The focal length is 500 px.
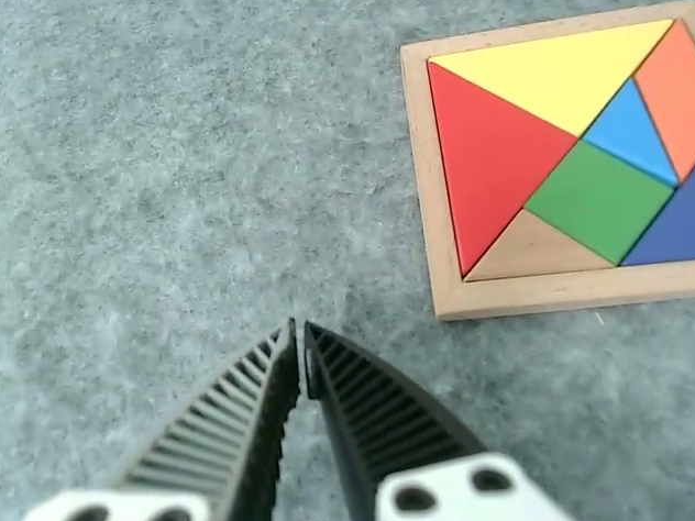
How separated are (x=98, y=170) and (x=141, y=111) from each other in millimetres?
31

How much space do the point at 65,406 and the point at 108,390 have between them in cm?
1.5

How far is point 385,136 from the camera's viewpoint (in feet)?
0.618

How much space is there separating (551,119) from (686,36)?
0.060 metres

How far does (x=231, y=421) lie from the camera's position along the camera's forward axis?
0.092 metres

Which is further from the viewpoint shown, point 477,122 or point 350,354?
point 477,122

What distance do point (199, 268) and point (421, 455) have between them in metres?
0.118

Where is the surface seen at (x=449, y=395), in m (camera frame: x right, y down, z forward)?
(0.031, 0.041, 0.152)

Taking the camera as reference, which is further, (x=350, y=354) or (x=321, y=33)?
(x=321, y=33)

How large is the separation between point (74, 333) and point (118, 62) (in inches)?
4.85

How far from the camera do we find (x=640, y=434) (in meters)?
0.144

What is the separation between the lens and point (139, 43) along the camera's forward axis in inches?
8.81

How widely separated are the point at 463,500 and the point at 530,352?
0.092 metres

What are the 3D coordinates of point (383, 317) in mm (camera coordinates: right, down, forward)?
(12, 19, 164)

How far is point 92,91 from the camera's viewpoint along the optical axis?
0.214 meters

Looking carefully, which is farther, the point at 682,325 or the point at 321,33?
the point at 321,33

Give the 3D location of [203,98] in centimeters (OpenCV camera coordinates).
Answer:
(-5.9, -6.7, 20.4)

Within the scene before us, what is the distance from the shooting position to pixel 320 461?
0.494ft

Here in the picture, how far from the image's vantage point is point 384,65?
19.9 centimetres

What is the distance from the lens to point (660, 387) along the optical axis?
148 millimetres

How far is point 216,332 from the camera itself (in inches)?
6.67
